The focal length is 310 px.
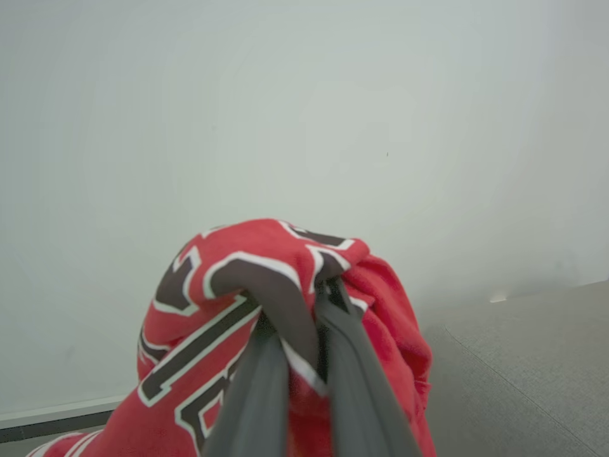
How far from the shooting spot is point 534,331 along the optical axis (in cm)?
52.7

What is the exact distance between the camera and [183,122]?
493 mm

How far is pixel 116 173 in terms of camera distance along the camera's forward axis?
479 millimetres

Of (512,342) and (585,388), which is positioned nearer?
(585,388)

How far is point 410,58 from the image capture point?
609mm

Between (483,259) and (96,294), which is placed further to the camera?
(483,259)

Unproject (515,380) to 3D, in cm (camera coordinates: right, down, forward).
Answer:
(31.7, 22.8, 44.8)

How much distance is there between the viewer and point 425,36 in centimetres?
60.6

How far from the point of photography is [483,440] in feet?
1.447

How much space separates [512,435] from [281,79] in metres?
0.647

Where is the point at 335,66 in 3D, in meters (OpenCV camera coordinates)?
(0.055, -0.288, 0.558)

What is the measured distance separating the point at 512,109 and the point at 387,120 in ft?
1.223

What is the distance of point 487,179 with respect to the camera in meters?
0.812

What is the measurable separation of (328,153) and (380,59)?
195 mm

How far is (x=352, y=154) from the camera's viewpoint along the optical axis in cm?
63.4

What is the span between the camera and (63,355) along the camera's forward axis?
0.537 metres

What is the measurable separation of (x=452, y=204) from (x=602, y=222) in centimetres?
85.0

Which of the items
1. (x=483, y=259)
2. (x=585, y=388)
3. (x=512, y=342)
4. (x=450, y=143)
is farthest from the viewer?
(x=483, y=259)

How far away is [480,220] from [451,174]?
19.9 centimetres

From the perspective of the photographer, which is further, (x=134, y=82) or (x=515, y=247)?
(x=515, y=247)

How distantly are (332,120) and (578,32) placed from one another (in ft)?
2.343

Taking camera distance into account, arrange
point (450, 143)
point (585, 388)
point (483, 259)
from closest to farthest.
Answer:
point (585, 388), point (450, 143), point (483, 259)

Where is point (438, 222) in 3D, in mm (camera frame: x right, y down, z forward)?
(345, -15, 798)
